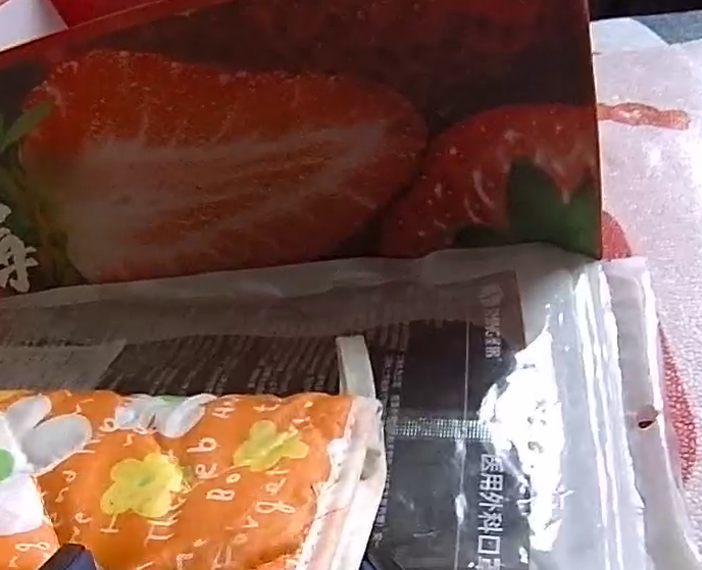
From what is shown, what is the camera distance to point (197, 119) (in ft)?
0.878

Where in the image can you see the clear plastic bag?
[554, 430]

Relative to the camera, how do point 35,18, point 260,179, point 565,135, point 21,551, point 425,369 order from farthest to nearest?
point 35,18, point 260,179, point 565,135, point 425,369, point 21,551

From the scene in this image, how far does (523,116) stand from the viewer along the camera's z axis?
256 millimetres

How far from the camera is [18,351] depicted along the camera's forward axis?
11.15 inches

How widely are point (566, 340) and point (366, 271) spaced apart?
82mm

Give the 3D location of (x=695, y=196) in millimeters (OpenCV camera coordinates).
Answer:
(155, -43, 317)

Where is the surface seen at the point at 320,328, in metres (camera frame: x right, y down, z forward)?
(-0.010, 0.015, 0.266)

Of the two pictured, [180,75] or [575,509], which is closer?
[575,509]

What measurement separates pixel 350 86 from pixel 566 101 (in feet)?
0.242

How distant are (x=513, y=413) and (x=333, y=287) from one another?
9.4 cm

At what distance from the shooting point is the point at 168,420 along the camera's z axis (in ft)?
0.551

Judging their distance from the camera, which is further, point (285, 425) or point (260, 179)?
point (260, 179)

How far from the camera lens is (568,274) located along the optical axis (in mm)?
275

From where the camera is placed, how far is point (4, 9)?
420 mm

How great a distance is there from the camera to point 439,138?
26.5cm

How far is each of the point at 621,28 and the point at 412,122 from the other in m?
0.322

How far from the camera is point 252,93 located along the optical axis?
259mm
